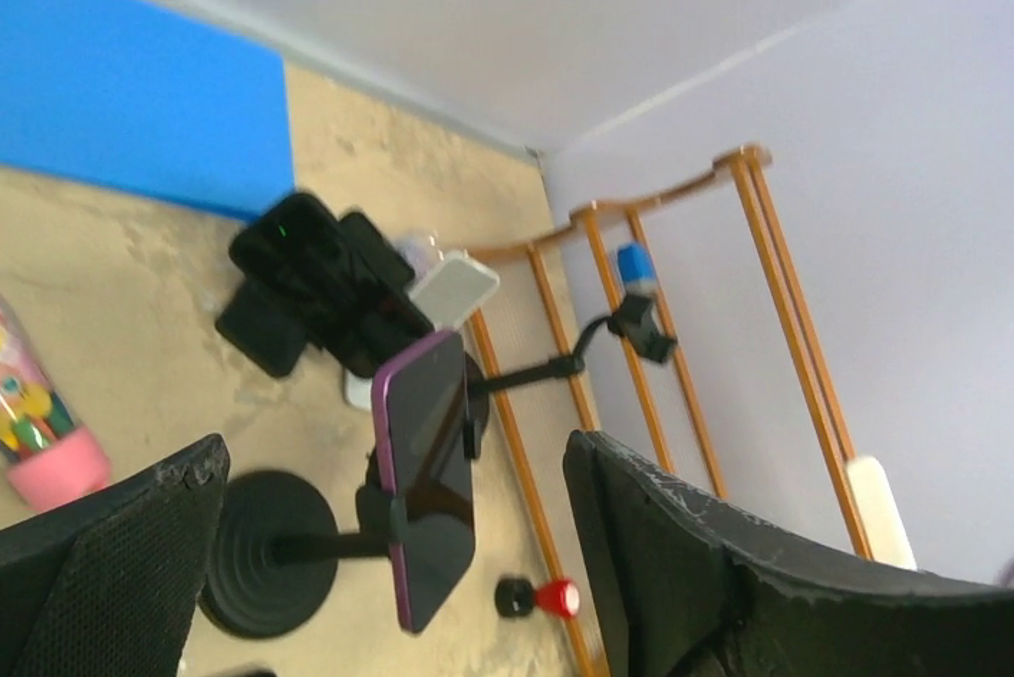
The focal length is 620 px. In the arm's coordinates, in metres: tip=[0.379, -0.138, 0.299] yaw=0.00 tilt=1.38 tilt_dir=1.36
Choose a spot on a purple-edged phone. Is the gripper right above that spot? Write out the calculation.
Purple-edged phone: pixel (421, 377)
Going straight down, the gripper lands at: (22, 549)
Offset right in the picture ≈ 0.083 m
Offset up in the picture ≈ 0.066 m
Picture right, in the arm's axes = (cos(yaw), sin(yaw)) = (cos(0.00), sin(0.00)) = (1.000, 0.000)
Picture up, in the arm's axes = (-sin(yaw), cos(yaw)) = (0.000, 1.000)
Move = offset right * picture right + offset up * picture up = 0.083 * (1.000, 0.000) + 0.066 * (0.000, 1.000) = (0.083, 0.066) m
Target = tip + move = (0.379, -0.138) + (0.083, 0.066) = (0.462, -0.072) m
Length of the move = sqrt(0.083^2 + 0.066^2) = 0.106 m
Lined up (within 0.02 m)? 0.106 >= 0.02, so no
